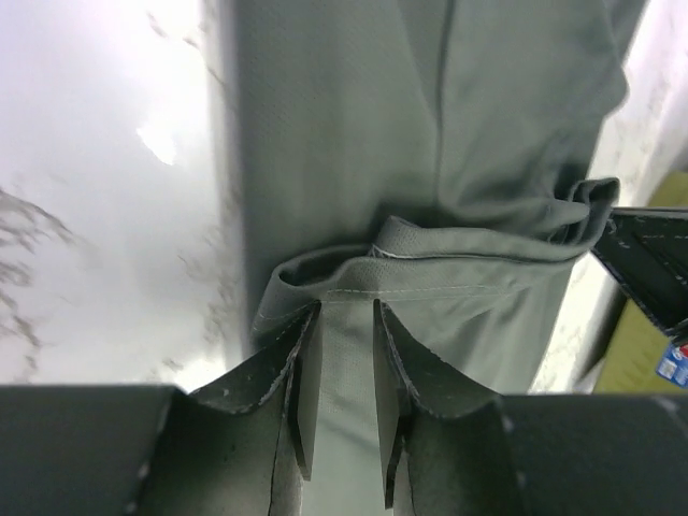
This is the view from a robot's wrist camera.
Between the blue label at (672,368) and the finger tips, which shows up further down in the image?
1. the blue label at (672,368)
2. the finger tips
1
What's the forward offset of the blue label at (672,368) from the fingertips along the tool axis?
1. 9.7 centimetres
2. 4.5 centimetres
1
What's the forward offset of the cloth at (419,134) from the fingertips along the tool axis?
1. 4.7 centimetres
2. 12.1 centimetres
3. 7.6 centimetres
1
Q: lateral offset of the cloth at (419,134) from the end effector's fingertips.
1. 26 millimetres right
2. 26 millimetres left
1
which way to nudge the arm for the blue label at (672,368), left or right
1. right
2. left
1
